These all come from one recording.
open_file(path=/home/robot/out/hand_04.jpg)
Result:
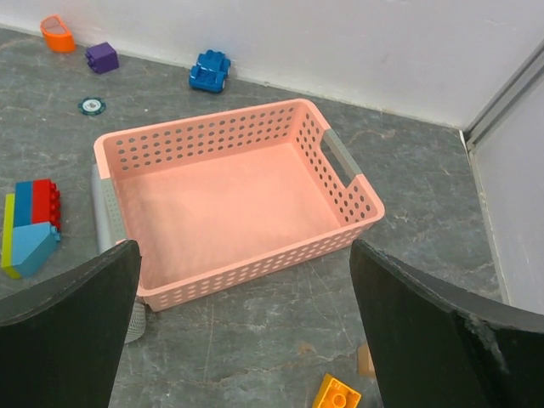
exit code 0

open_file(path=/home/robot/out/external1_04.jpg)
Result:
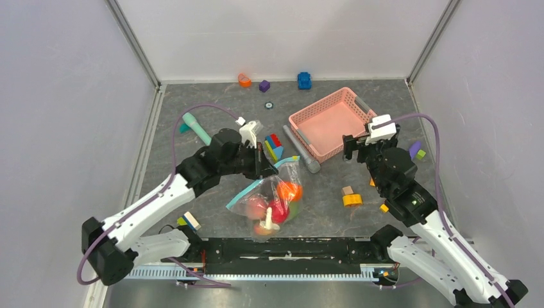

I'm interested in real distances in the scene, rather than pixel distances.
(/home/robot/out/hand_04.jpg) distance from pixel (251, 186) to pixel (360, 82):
301 millimeters
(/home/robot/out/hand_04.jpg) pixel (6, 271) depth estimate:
394 millimeters
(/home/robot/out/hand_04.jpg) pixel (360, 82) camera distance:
659 millimeters
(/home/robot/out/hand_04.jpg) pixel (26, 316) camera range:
71 millimeters
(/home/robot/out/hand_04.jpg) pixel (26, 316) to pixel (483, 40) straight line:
683 millimeters
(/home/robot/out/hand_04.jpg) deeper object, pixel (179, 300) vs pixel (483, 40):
Pixel (483, 40)
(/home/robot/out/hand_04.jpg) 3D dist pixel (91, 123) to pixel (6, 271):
243 millimeters
